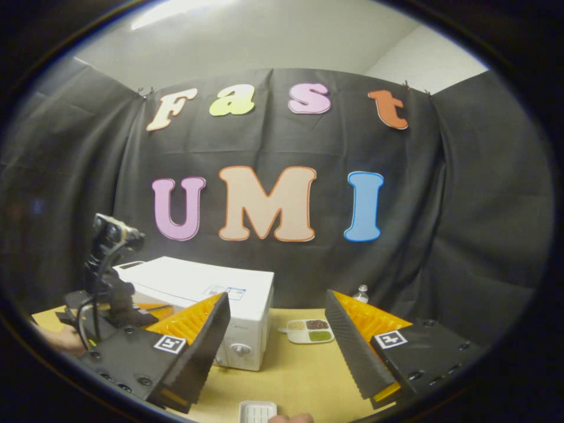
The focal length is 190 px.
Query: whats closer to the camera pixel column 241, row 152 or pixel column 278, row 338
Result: Pixel column 278, row 338, I think.
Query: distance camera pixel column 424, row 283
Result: Depth: 26.1 inches.
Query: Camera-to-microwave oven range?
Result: Estimated at 11.8 inches.
